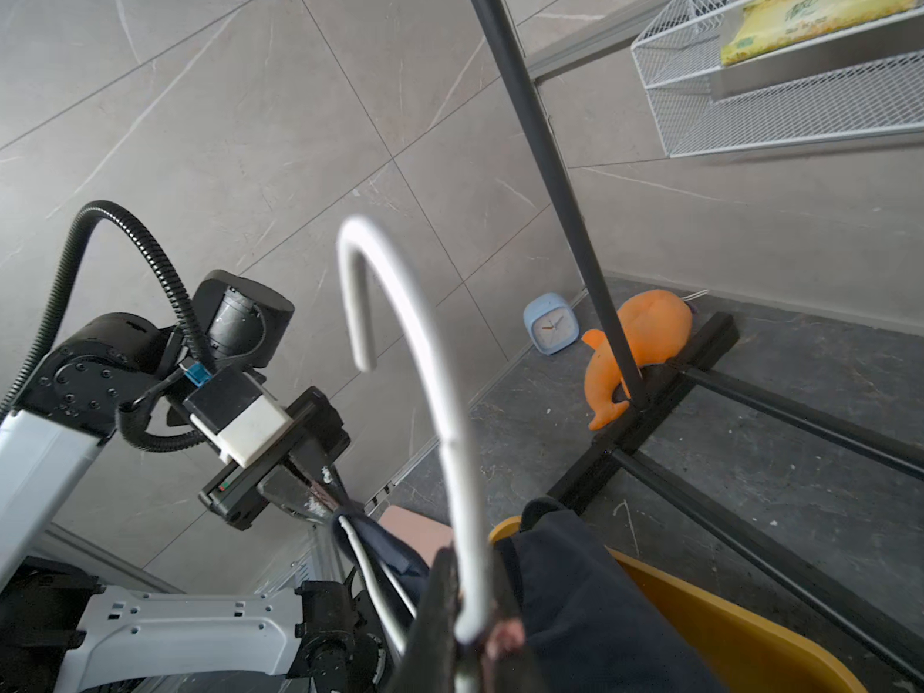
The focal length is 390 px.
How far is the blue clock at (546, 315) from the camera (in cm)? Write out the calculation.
Real size ≈ 10.3 cm
Endpoints: (538, 298), (563, 348)
Apparent size = √((563 − 538)² + (348 − 298)²) = 56 px
Depth = focal length × real size / apparent size = 390 × 10.3 / 56 = 71.7 cm
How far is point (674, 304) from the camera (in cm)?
59.7
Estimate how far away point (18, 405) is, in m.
0.272
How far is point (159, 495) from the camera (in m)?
0.636
